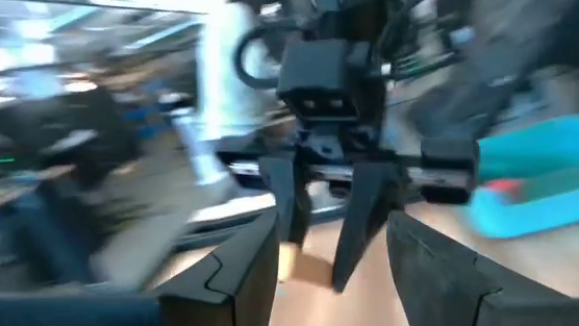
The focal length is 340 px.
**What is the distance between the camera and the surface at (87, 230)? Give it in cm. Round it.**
344 cm.

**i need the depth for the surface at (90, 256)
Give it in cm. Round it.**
178 cm.

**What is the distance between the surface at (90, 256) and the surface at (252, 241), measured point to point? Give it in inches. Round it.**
80 in.

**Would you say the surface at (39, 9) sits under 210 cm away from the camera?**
No.

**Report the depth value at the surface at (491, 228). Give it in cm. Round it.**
38 cm.

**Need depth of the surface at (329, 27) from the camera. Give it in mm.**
236 mm.

